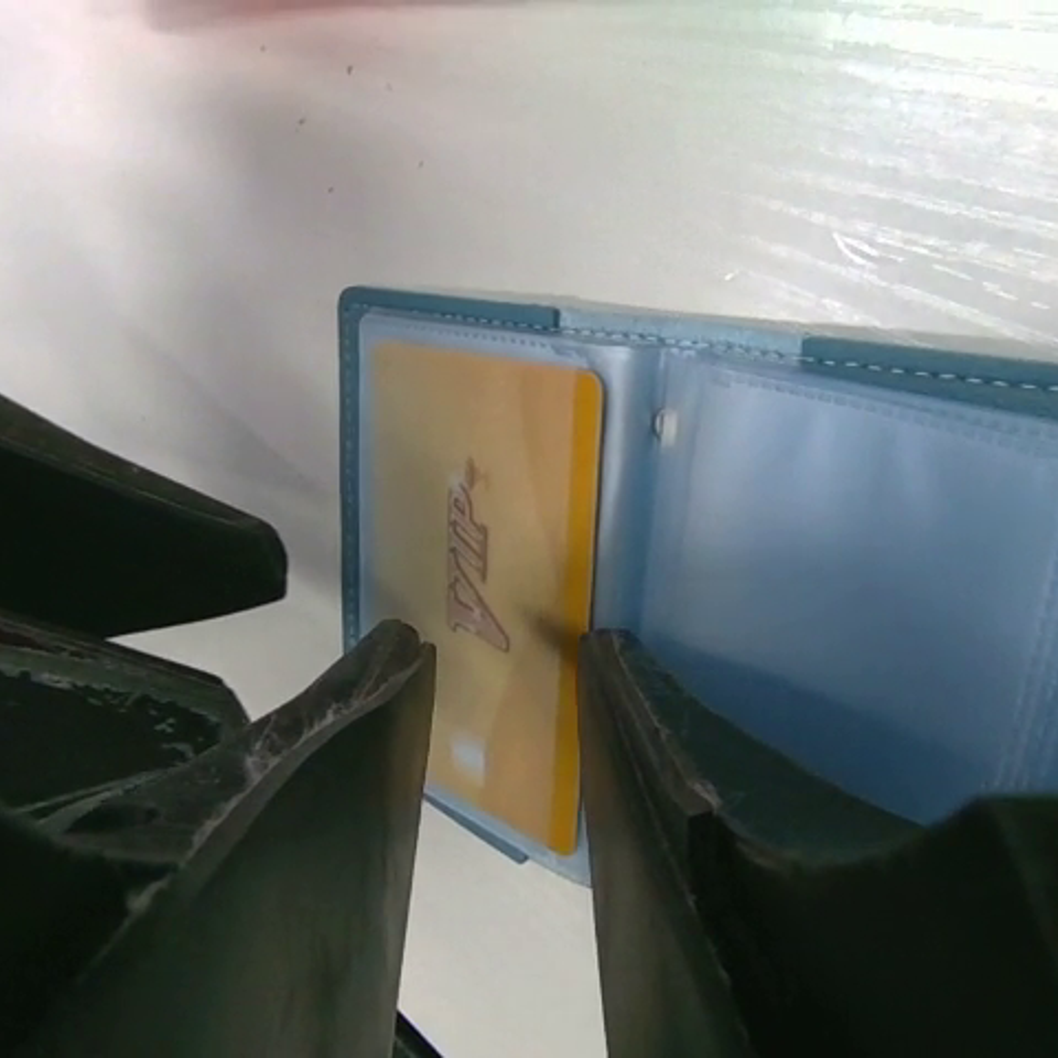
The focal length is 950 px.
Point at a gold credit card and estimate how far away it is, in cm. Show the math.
Pixel: (481, 439)
Edge pixels: (464, 802), (486, 356)
Apparent span = √((486 − 464)² + (802 − 356)²) = 447 px
Actual span ≈ 8.7 cm
Distance from the camera = focal length × actual span ÷ apparent span = 950 × 8.7 ÷ 447 = 18.5 cm
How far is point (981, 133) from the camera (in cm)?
11.5
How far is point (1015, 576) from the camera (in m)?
0.116
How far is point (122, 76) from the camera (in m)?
0.236
